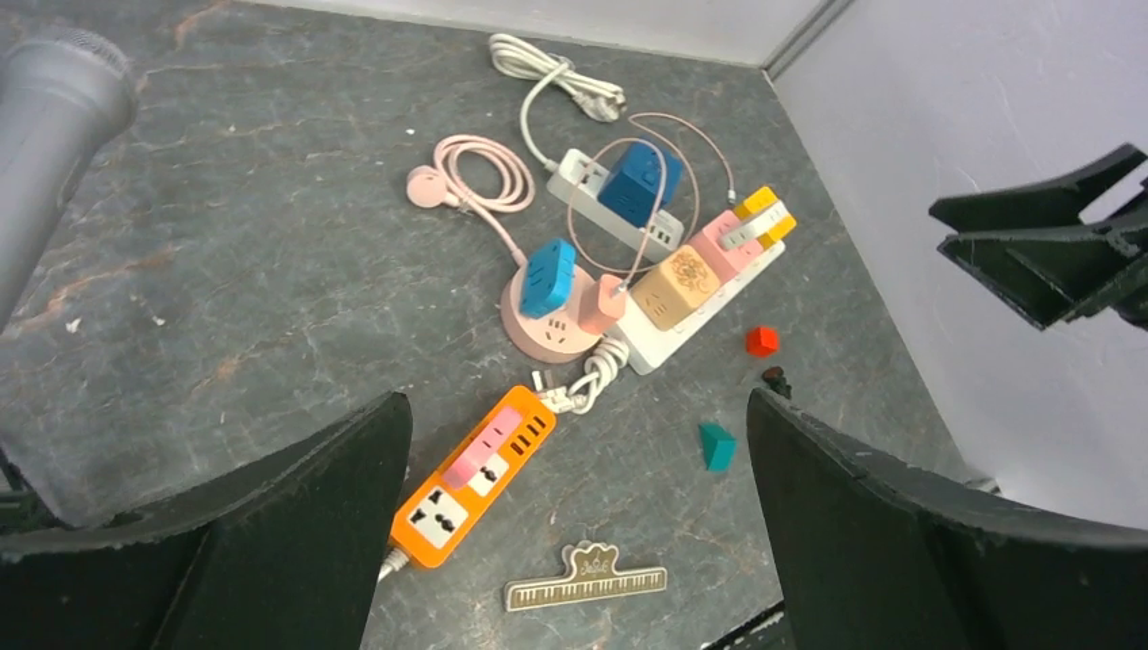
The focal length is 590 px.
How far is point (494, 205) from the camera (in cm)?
57.4
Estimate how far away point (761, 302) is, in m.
0.73
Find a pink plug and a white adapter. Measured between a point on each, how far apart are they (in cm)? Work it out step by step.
Pink plug: at (479, 450), depth ≈ 44.7 cm
White adapter: at (668, 230), depth ≈ 66.1 cm
Gap across the image ≈ 26.7 cm
Depth gap = 66.1 - 44.7 = 21.4 cm
Straight-line distance = sqrt(gap across the image^2 + depth gap^2) = sqrt(26.7^2 + 21.4^2) = 34.2 cm
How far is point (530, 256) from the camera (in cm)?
59.6
